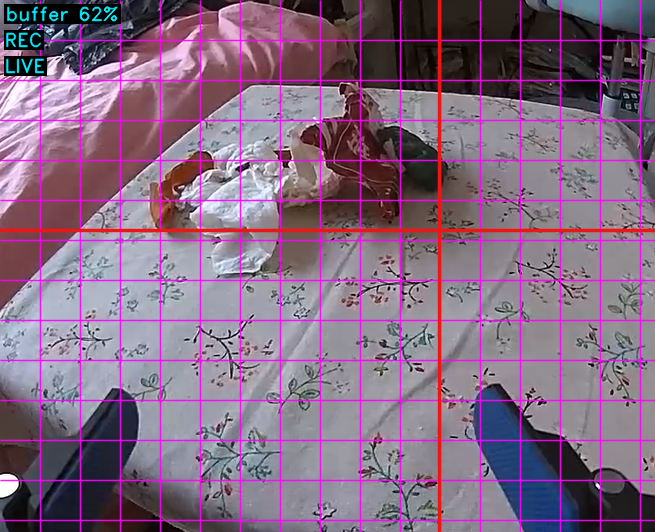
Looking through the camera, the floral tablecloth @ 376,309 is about 26.3 cm away.
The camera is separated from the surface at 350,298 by 27.3 cm.
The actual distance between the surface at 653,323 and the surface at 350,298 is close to 19.8 cm.
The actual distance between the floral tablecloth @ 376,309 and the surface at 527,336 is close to 9.1 cm.
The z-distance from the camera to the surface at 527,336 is 23.1 cm.
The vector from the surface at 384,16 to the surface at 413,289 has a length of 122.5 cm.
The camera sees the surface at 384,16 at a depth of 120.5 cm.
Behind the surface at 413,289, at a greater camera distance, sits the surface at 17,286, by 4.7 cm.
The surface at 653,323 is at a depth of 21.8 cm.
